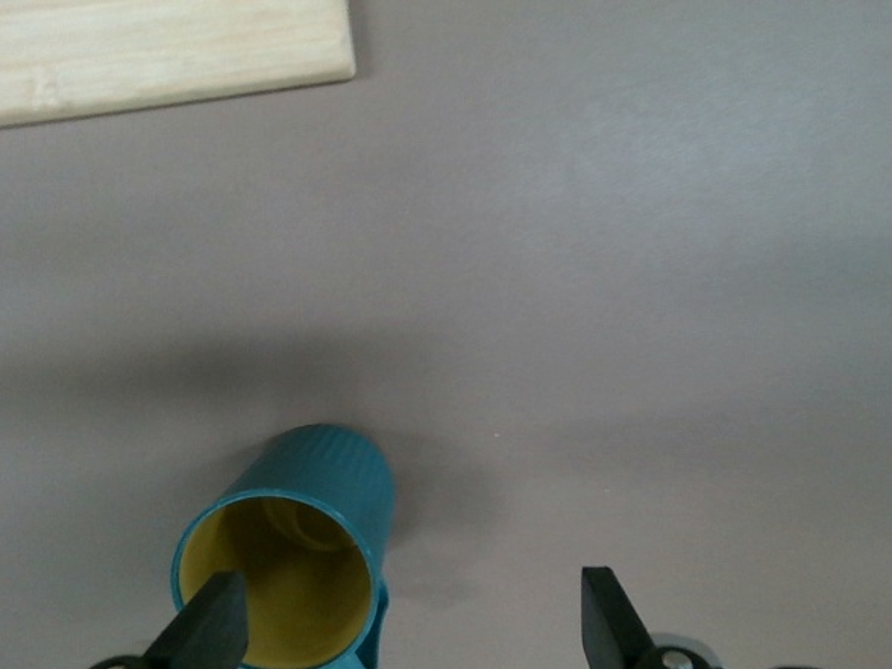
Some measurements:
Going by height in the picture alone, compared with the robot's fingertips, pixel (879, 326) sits higher.
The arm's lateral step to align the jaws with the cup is 7 centimetres to the left.
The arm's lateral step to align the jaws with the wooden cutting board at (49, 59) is 17 centimetres to the left.
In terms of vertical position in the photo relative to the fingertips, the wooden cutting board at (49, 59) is further up.
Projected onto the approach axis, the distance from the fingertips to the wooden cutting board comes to 12 centimetres.
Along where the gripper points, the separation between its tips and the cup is 15 centimetres.
